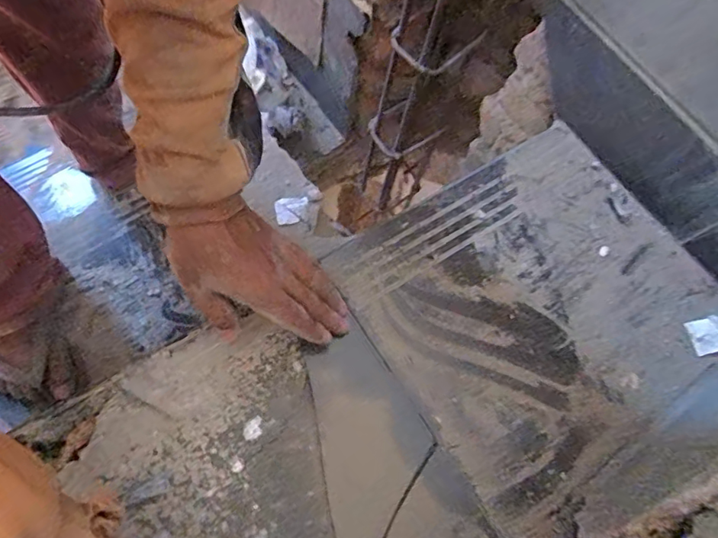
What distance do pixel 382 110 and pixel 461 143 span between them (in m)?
0.215

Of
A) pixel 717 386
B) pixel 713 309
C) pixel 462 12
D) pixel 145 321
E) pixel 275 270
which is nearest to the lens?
pixel 275 270

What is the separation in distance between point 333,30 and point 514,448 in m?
0.660

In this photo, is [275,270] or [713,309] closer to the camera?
[275,270]

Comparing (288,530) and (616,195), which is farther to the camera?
(616,195)

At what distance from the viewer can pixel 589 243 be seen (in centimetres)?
49.9

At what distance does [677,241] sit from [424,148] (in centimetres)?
59.0

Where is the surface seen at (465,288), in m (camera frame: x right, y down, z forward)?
(0.095, 0.018, 0.473)

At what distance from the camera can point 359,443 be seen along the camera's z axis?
1.368 feet

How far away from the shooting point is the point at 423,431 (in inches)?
16.74

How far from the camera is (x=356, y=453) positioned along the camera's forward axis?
414mm

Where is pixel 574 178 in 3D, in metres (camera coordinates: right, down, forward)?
(0.211, -0.089, 0.528)

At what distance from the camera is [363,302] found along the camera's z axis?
458mm

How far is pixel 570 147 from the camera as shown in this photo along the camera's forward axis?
1.756ft

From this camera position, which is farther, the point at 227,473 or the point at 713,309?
the point at 713,309

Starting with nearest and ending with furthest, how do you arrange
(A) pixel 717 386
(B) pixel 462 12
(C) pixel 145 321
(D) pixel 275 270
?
1. (D) pixel 275 270
2. (A) pixel 717 386
3. (B) pixel 462 12
4. (C) pixel 145 321

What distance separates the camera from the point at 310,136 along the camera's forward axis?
99.4 centimetres

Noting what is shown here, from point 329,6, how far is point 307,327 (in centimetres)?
57.3

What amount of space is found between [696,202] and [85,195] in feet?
2.894

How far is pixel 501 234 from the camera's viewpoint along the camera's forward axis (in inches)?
19.45

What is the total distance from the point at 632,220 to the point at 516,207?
111 mm

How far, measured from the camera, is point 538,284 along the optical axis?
481mm

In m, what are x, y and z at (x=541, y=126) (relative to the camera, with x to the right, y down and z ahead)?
(0.205, -0.162, 0.605)
